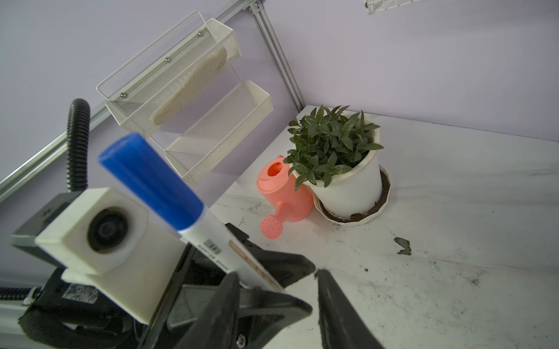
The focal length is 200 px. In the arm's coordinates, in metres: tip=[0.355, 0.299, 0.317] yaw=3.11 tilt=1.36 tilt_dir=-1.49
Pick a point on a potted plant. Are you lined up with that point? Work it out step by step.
Potted plant: at (332, 159)
Where the gripper would land if lowered vertically: (288, 292)
Offset right in the picture ≈ 0.037 m
Offset up in the picture ≈ 0.193 m
Picture right, in the arm's axes = (cos(yaw), sin(yaw)) = (cos(3.11), sin(3.11)) = (-1.000, 0.032)
Picture up, in the arm's axes = (-sin(yaw), cos(yaw)) = (-0.032, -1.000)
Move = offset right × picture right + offset up × picture up = 0.037 × (-1.000, 0.032) + 0.193 × (-0.032, -1.000) = (-0.043, -0.192) m
Goal = tip + move = (0.355, 0.299) + (-0.043, -0.192) = (0.312, 0.107) m
Distance to move = √((-0.043)² + (-0.192)²) = 0.197 m
Lined up (within 0.02 m)? 0.197 ≥ 0.02, so no
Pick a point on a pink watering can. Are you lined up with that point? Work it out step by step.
Pink watering can: at (292, 202)
Where the gripper would land if lowered vertically: (288, 292)
Offset right in the picture ≈ -0.076 m (as if seen from straight overhead; perspective puts the point's pixel right of the landing spot)
Offset up in the picture ≈ 0.241 m
Picture right, in the arm's axes = (cos(yaw), sin(yaw)) = (cos(3.11), sin(3.11)) = (-1.000, 0.032)
Picture up, in the arm's axes = (-sin(yaw), cos(yaw)) = (-0.032, -1.000)
Move = offset right × picture right + offset up × picture up = -0.076 × (-1.000, 0.032) + 0.241 × (-0.032, -1.000) = (0.068, -0.243) m
Goal = tip + move = (0.355, 0.299) + (0.068, -0.243) = (0.423, 0.056) m
Distance to move = √(0.068² + (-0.243)²) = 0.252 m
Lined up (within 0.02 m)? 0.252 ≥ 0.02, so no
